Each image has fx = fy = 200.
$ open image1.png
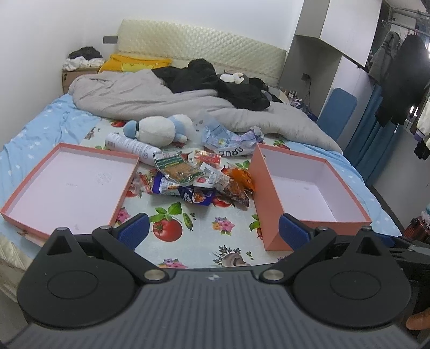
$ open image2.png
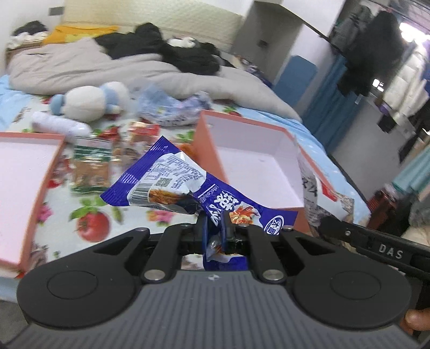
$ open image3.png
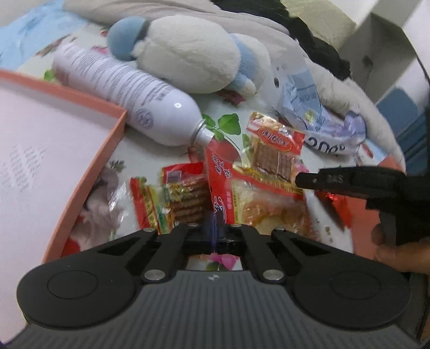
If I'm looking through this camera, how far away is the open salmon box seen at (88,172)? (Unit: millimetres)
133 mm.
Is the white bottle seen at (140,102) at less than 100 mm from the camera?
No.
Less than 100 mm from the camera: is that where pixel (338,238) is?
No.
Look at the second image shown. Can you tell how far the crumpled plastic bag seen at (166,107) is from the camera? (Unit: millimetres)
663 mm.
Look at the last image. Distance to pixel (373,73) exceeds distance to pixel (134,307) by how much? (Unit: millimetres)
1321 mm.
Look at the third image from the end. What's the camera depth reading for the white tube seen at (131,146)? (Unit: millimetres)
599 mm.
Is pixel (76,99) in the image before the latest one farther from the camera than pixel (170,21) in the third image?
Yes.
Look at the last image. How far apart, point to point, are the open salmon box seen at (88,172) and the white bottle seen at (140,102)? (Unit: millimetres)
82 mm.
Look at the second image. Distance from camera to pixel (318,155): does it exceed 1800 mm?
No.
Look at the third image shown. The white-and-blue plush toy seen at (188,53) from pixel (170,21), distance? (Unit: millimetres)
58 mm.
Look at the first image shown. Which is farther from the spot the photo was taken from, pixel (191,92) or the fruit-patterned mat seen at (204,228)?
Pixel (191,92).
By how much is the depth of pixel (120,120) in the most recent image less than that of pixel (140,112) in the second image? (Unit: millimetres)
429 mm.
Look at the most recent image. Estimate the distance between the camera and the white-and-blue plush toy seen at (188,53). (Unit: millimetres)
188 mm.
